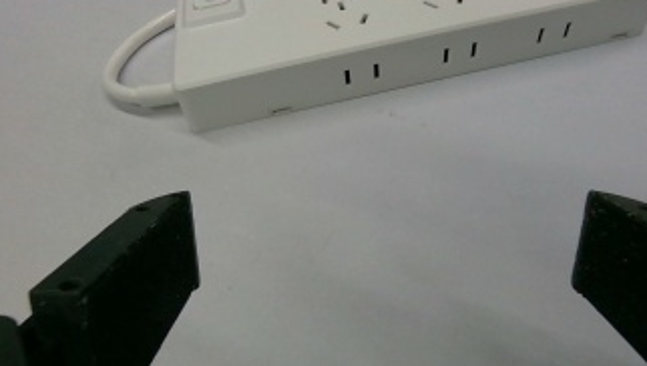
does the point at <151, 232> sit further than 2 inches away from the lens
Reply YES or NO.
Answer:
YES
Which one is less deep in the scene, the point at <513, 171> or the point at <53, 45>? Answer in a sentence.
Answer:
That would be the point at <513, 171>.
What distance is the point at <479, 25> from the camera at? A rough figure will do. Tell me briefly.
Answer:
About 7 inches.
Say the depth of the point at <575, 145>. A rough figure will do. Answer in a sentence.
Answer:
That's 6 inches.
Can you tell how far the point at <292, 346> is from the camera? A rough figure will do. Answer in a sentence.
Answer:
It's about 5 inches away.
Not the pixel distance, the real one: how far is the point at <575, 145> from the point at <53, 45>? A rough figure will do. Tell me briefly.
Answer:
About 11 inches.
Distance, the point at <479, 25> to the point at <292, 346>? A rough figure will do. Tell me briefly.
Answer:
Around 6 inches.
